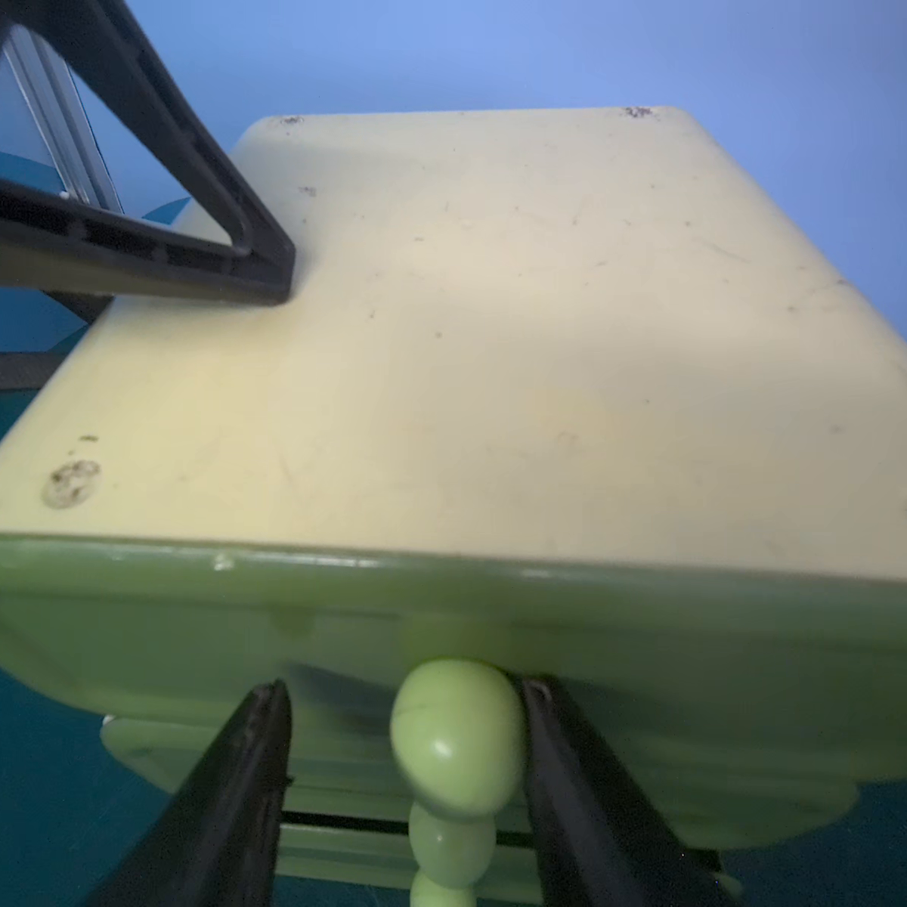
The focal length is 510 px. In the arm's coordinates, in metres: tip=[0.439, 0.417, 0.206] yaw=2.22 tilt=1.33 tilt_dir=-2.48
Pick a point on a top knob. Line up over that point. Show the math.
Top knob: at (457, 735)
Going straight down, the gripper lands at: (386, 733)
Error right in the image ≈ 0.012 m
Error up in the image ≈ -0.007 m
Image right, in the arm's axes = (cos(yaw), sin(yaw)) = (cos(2.22), sin(2.22)) = (-0.605, 0.797)
Image up, in the arm's axes = (-sin(yaw), cos(yaw)) = (-0.797, -0.605)
Move = error right × image right + error up × image up = 0.012 × (-0.605, 0.797) + (-0.007) × (-0.797, -0.605) = (-0.002, 0.014) m
Target = tip + move = (0.439, 0.417) + (-0.002, 0.014) = (0.437, 0.431) m
Distance to move = √((-0.002)² + 0.014²) = 0.014 m
Already lined up (within 0.02 m)? 0.014 < 0.02, so yes
